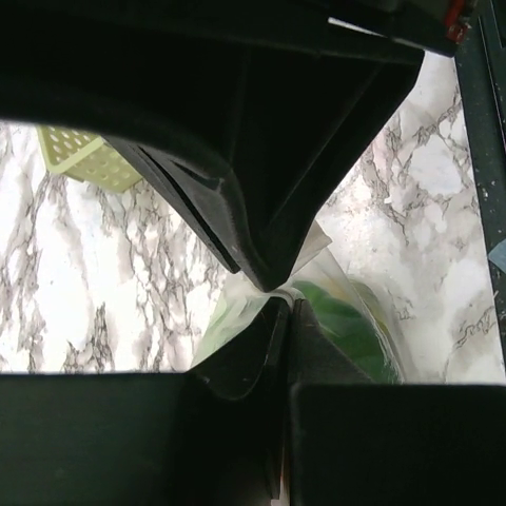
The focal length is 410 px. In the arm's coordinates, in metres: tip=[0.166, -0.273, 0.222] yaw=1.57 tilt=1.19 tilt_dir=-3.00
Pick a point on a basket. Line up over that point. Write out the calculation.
Basket: pixel (79, 155)
Where the gripper would land: (384, 350)
Offset right in the image ≈ -0.250 m
Offset up in the image ≈ 0.174 m
Image right, in the arm's axes = (cos(yaw), sin(yaw)) = (cos(1.57), sin(1.57)) = (0.001, 1.000)
Image up, in the arm's axes = (-sin(yaw), cos(yaw)) = (-1.000, 0.001)
Move = offset right × image right + offset up × image up = -0.250 × (0.001, 1.000) + 0.174 × (-1.000, 0.001) = (-0.174, -0.250) m
New position = tip + move = (0.166, -0.273) + (-0.174, -0.250) = (-0.008, -0.523) m
Length of the move = √((-0.174)² + (-0.250)²) = 0.305 m
Lined up to begin with (within 0.02 m)? 0.305 ≥ 0.02, so no
